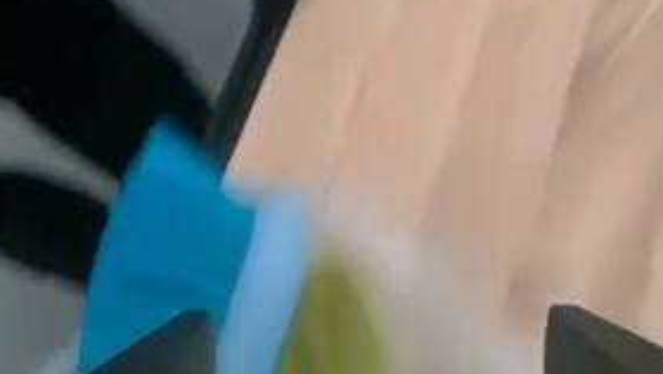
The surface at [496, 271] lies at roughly 12.9 inches from the camera.
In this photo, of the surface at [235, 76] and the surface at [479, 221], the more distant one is the surface at [235, 76].
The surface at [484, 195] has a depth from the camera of 13.5 inches.
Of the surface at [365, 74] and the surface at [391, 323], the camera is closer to the surface at [391, 323].
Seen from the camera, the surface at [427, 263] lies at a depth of 13.3 inches.
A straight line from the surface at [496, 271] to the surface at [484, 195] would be 1.4 inches long.
